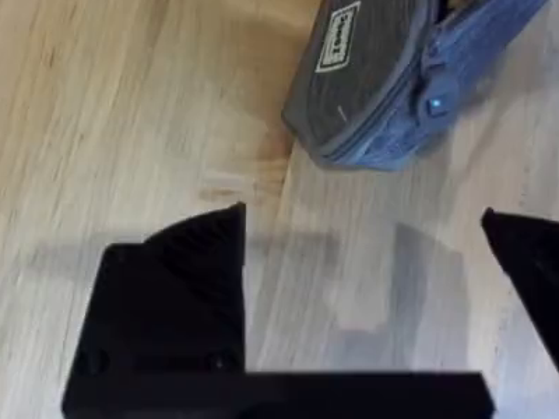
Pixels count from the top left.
Q1. So is point x=498, y=80 further from the camera than 500 millimeters, would you say? (yes/no)
A1. No

Q2. Is the distance from the camera to point x=510, y=150 greater than the distance to point x=336, y=77? (yes/no)
A2. Yes

Q3. Camera distance of point x=99, y=214?
A3. 276 millimeters

